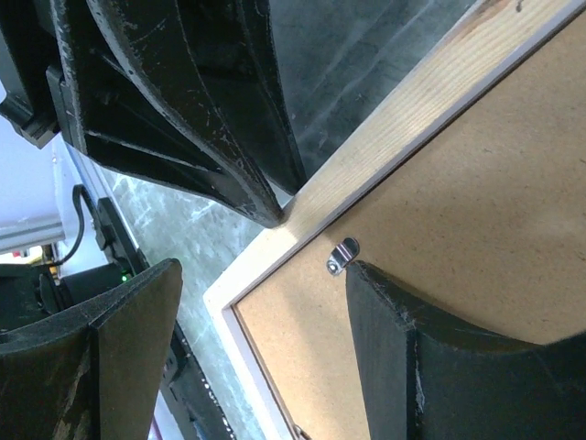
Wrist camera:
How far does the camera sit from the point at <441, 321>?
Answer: About 8.7cm
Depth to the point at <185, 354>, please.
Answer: About 34.8cm
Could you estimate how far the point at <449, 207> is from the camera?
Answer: About 12.0cm
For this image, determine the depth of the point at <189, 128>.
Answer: About 11.3cm
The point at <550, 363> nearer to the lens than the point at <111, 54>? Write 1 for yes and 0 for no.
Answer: 1
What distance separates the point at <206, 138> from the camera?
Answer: About 11.9cm
